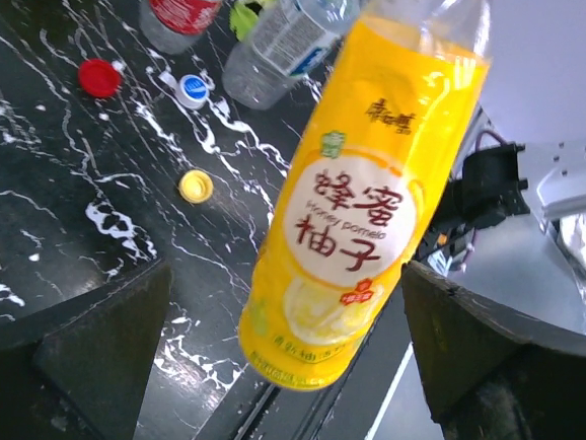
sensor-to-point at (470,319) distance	0.094 metres
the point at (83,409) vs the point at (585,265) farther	The point at (585,265)
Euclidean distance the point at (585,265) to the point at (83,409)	0.946 metres
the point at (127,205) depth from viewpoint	0.347 metres
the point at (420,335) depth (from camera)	0.129 metres
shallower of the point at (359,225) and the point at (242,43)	The point at (359,225)
